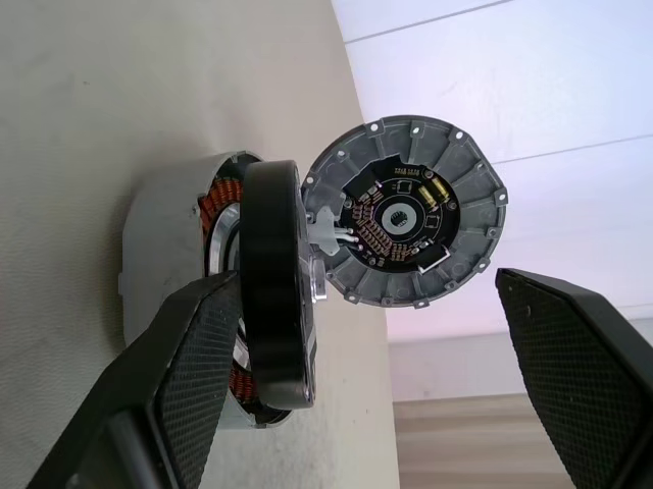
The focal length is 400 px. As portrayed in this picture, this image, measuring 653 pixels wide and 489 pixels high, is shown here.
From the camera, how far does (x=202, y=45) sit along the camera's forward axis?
0.611ft

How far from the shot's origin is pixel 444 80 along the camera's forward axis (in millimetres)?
717

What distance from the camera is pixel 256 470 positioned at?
0.183 m

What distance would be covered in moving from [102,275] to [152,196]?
0.089ft

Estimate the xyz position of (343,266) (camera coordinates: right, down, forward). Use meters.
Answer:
(0.008, 0.008, 0.187)

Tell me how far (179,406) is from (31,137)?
7.7 cm

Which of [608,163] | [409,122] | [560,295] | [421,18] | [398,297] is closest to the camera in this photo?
[560,295]

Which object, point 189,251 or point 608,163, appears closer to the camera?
point 189,251

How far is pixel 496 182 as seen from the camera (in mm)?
160

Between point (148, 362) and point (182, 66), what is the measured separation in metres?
0.144

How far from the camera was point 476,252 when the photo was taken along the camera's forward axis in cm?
17.7

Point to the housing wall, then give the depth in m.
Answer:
(164,276), 0.108 m

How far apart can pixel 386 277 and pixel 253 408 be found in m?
0.086

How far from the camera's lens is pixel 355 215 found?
17.7cm

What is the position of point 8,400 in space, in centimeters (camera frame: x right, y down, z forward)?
(-6.5, 3.1, 8.1)

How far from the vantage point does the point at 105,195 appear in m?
0.115

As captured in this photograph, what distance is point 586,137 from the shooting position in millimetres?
774

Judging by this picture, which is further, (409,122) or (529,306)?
(409,122)
